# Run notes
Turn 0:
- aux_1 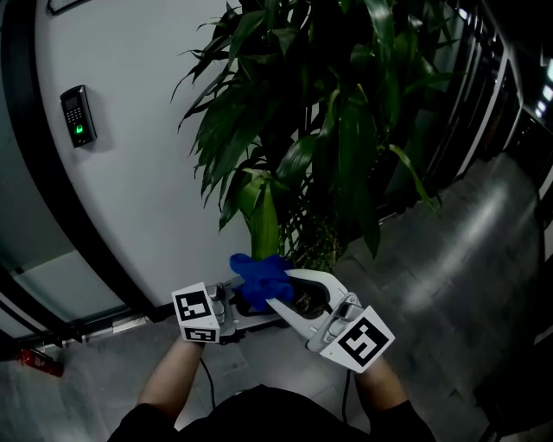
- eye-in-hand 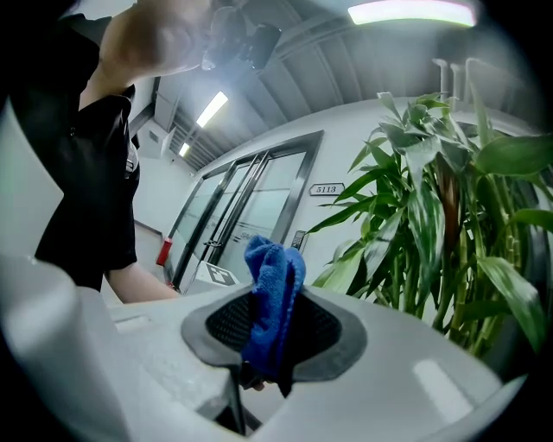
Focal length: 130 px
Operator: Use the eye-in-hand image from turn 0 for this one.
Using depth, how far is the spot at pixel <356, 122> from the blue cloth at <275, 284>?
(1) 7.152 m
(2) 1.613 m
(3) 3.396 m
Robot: (2) 1.613 m
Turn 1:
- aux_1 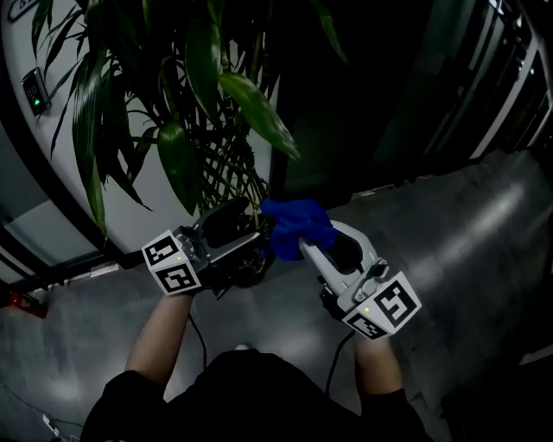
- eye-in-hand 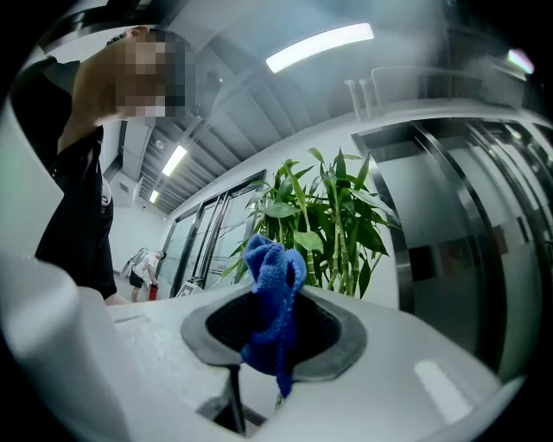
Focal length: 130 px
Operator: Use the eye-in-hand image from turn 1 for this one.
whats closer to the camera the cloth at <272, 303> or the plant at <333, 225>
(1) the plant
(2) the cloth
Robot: (2) the cloth
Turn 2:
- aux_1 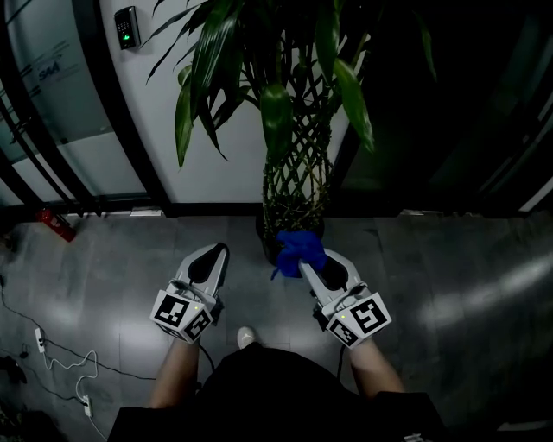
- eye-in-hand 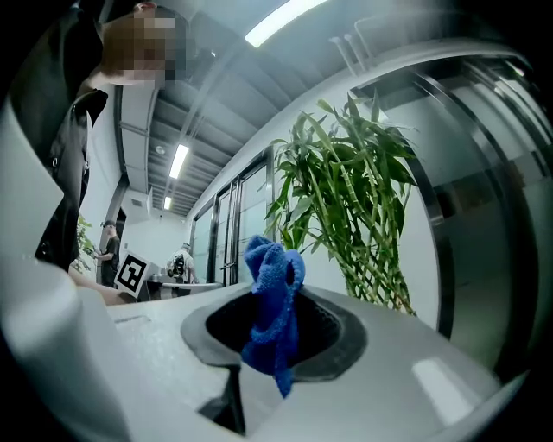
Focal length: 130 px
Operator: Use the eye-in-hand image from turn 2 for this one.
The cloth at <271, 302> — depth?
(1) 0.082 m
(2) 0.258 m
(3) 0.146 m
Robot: (1) 0.082 m
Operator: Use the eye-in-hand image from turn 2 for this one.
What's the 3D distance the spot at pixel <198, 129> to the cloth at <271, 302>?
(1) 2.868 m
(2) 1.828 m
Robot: (1) 2.868 m
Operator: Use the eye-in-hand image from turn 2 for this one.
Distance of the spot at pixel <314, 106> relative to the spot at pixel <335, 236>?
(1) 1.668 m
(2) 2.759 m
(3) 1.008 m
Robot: (1) 1.668 m
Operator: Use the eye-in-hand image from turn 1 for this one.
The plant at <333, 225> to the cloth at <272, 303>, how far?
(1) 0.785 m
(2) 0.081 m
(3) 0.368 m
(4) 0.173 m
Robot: (3) 0.368 m
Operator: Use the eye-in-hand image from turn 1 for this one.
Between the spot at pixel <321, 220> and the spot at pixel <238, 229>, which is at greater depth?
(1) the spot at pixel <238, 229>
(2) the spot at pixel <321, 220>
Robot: (1) the spot at pixel <238, 229>
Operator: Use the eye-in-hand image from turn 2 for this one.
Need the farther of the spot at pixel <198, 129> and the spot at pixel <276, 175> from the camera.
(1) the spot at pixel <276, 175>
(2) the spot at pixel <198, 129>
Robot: (2) the spot at pixel <198, 129>
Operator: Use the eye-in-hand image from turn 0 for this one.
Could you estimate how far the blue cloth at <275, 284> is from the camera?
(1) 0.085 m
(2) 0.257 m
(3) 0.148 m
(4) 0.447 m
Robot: (1) 0.085 m
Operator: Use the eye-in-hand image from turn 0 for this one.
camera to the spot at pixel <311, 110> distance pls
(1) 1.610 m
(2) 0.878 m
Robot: (1) 1.610 m
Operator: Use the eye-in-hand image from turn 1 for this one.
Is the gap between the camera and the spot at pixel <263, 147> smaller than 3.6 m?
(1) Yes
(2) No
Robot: (1) Yes
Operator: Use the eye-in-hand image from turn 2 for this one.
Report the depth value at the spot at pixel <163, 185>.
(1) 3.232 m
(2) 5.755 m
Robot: (1) 3.232 m
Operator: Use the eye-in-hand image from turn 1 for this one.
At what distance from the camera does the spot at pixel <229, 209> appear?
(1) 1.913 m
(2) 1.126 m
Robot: (1) 1.913 m
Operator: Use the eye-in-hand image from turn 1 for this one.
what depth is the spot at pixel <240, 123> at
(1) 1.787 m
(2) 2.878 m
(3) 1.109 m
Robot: (1) 1.787 m
